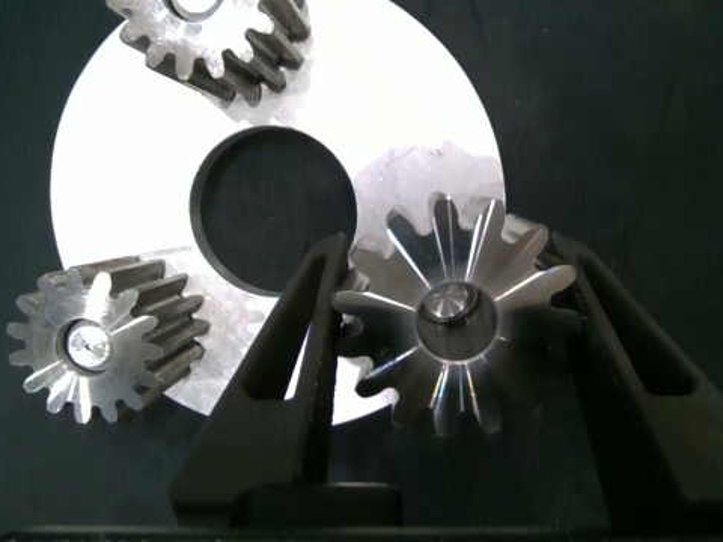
Need the closer of pixel [627, 134] and pixel [14, 512] to the camera.
pixel [627, 134]
In this picture, how far from the camera is pixel [62, 41]? No need to be exact. Write numbers in words.
sixteen centimetres
So how far away from us is pixel [220, 30] in this picture? No need to be exact. Write numbers in words.
twelve centimetres
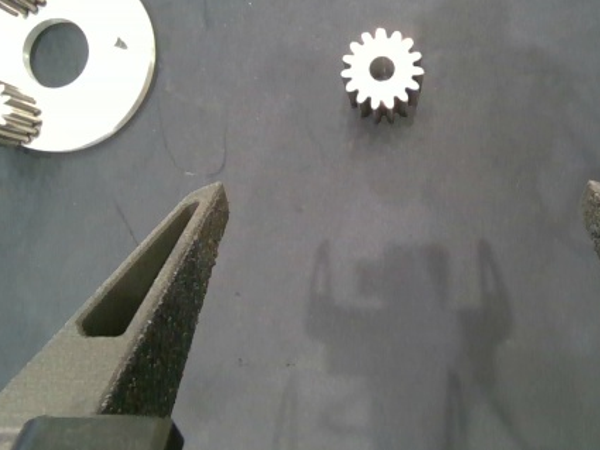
Need the closer of pixel [136, 281] and pixel [482, 24] to the camera.
pixel [136, 281]
In this picture, how far from the camera is pixel [243, 212]? No need to be exact. Write numbers in words.
thirty-two centimetres
So how far away from us is the larger gear @ [384, 72] in this picture? No need to be exact. Write numbers in words.
twenty-nine centimetres
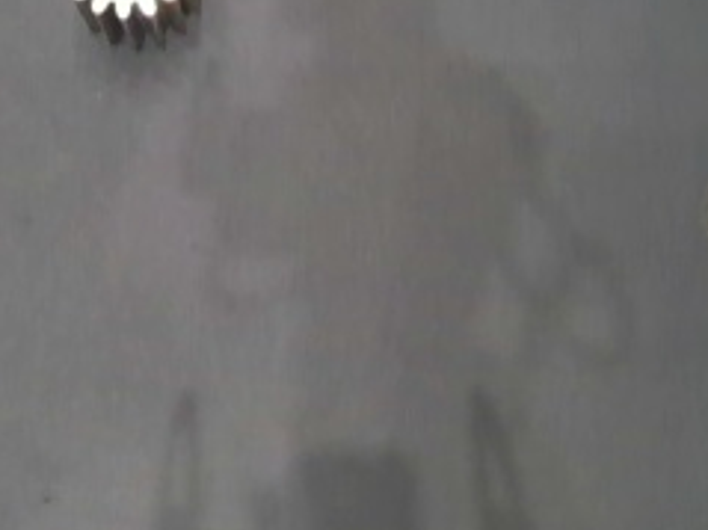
In this picture, how far from the camera is pixel [90, 232]? No need to be exact. Write numbers in words.
thirty-five centimetres
So how far away from us is pixel [191, 324] in this picture? No need to be exact. Write numbers in words.
thirty-five centimetres
